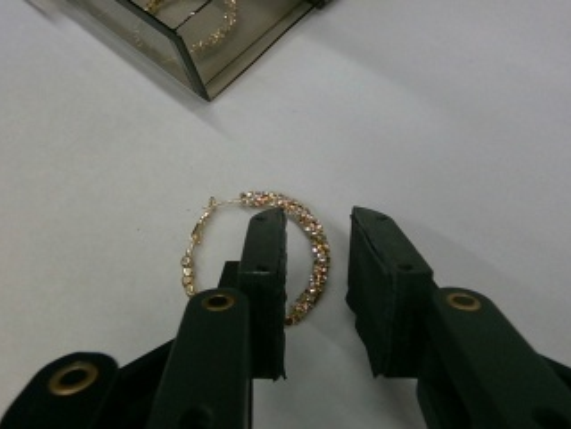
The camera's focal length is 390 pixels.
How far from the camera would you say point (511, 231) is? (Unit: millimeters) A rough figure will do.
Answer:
about 113 millimetres
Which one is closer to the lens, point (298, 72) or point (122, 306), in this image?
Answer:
point (122, 306)
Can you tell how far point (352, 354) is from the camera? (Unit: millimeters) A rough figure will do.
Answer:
about 102 millimetres
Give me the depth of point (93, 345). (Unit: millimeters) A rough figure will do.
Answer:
about 109 millimetres
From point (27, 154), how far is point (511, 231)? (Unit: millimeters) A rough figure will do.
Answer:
about 167 millimetres
